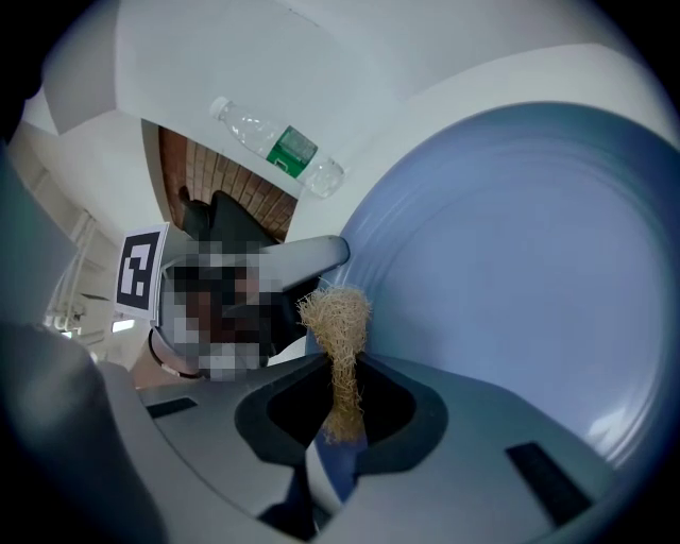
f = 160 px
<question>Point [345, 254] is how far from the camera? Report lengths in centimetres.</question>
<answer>11.8 cm, roughly.</answer>
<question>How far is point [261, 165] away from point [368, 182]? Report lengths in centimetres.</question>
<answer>Close to 38.2 cm.</answer>
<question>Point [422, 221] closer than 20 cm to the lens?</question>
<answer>Yes</answer>
